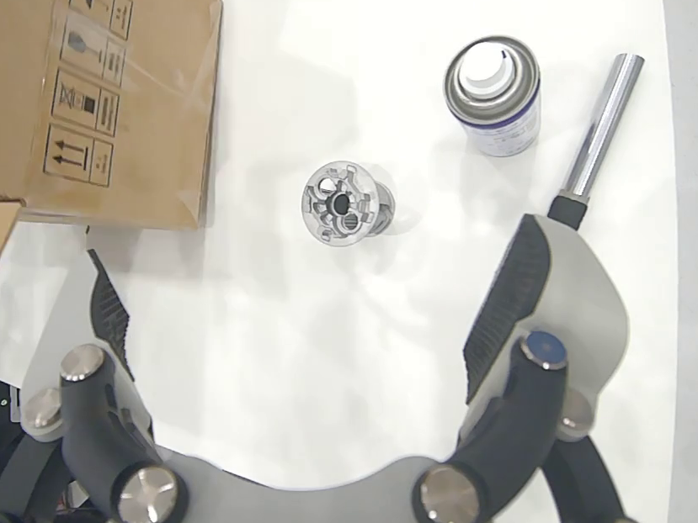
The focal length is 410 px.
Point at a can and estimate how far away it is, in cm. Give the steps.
Location: (494, 94)
Edge pixels: (444, 96), (540, 96)
Span in pixels = 540 - 444 = 96 px
Physical span ~ 4.4 cm
Depth = focal length * physical span / span in pixels = 410 * 4.4 / 96 = 18.8 cm
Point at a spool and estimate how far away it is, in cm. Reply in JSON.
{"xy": [343, 201], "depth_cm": 27.6}
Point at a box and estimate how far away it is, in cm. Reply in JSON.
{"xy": [4, 37], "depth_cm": 24.5}
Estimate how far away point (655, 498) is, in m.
0.22
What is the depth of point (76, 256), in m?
0.53
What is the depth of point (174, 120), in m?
0.37
